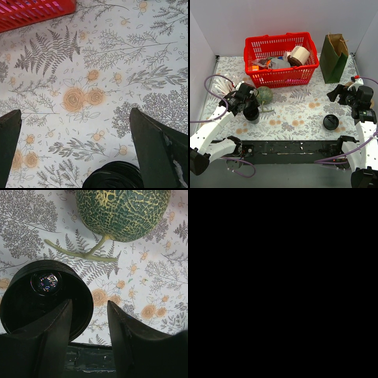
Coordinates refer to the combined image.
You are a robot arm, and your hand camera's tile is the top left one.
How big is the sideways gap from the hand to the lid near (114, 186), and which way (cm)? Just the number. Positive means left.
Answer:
-5
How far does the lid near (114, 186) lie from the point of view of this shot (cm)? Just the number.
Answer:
26
